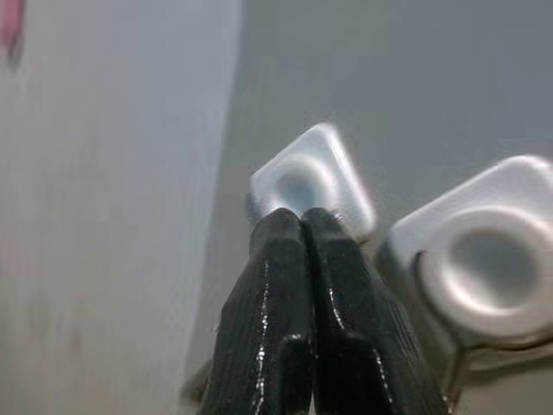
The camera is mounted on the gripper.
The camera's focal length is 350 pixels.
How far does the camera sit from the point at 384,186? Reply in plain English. I'd estimate 0.109 meters.
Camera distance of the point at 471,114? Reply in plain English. Looks like 0.093 meters.
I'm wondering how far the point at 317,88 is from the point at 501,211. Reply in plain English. It comes to 0.073 meters.
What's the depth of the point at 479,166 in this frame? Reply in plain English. Maybe 0.091 meters.
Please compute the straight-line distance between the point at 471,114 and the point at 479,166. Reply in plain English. Looks like 0.014 meters.
